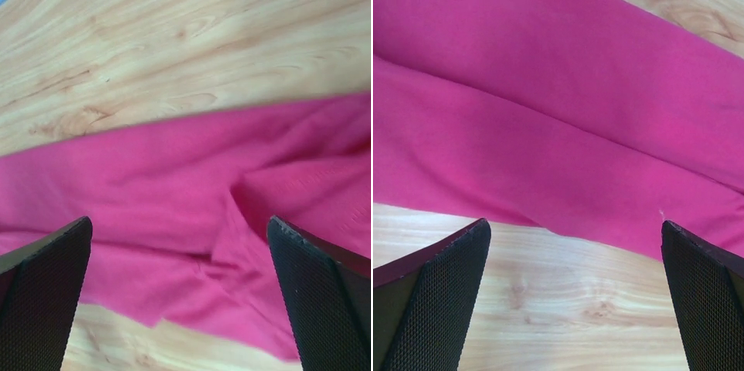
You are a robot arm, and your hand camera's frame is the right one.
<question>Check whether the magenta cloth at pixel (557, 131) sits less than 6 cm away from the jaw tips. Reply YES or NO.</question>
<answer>NO</answer>
